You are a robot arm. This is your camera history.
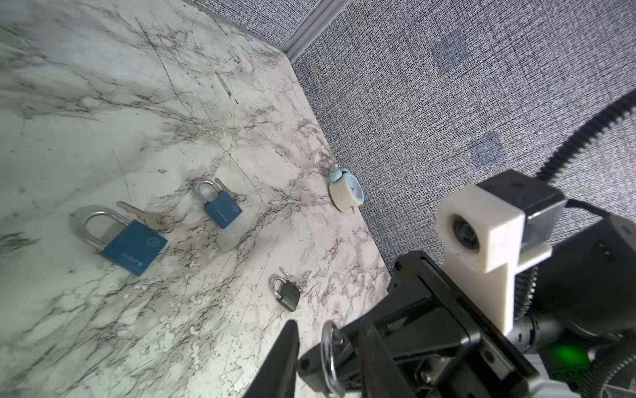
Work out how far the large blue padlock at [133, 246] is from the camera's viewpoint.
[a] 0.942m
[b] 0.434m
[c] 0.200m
[c] 0.200m
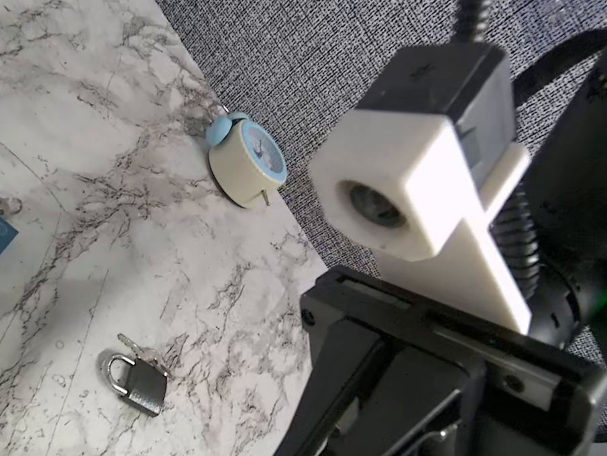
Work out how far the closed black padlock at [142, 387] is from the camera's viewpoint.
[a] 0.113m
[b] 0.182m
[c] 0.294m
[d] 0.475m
[c] 0.294m
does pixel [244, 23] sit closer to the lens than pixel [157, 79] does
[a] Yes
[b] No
[b] No
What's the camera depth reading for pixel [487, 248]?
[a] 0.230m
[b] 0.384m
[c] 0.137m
[c] 0.137m
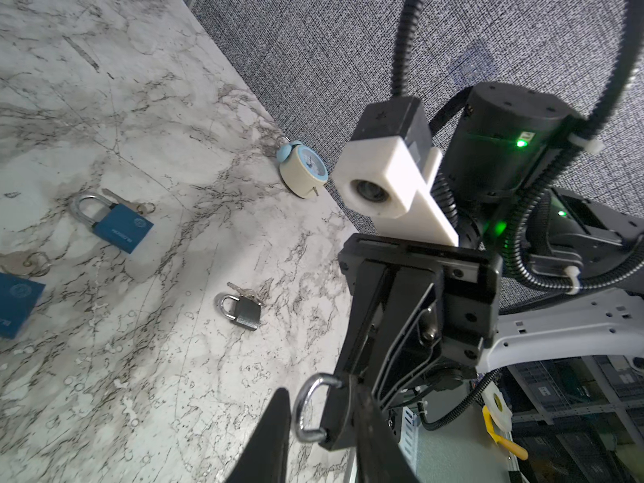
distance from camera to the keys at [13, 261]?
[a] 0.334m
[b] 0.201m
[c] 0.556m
[b] 0.201m
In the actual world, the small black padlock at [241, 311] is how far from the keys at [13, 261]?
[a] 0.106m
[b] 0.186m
[b] 0.186m
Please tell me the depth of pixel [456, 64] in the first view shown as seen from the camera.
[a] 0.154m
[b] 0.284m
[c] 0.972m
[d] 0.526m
[d] 0.526m
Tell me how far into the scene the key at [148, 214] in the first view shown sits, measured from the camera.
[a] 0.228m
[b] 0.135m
[a] 0.228m
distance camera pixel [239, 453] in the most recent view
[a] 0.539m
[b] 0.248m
[b] 0.248m
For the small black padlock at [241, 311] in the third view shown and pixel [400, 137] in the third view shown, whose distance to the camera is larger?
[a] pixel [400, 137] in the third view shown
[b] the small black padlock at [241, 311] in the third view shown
[b] the small black padlock at [241, 311] in the third view shown
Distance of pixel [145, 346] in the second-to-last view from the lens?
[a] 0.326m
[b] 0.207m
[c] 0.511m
[a] 0.326m
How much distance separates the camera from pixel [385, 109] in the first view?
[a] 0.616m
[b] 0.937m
[a] 0.616m
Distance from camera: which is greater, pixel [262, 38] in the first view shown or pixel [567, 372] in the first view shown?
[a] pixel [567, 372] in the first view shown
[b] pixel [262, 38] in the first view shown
[b] pixel [262, 38] in the first view shown
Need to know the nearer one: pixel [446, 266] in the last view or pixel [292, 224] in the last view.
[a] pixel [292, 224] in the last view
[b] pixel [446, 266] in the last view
[b] pixel [446, 266] in the last view
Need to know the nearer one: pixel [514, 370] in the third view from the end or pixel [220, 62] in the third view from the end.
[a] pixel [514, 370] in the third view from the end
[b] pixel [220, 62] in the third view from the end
[a] pixel [514, 370] in the third view from the end
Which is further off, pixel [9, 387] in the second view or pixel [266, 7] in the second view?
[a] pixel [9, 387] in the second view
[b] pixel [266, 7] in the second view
[b] pixel [266, 7] in the second view
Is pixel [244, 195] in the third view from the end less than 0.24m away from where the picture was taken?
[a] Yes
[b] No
[b] No
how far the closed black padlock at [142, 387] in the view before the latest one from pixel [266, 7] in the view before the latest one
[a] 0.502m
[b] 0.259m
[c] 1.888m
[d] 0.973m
[a] 0.502m
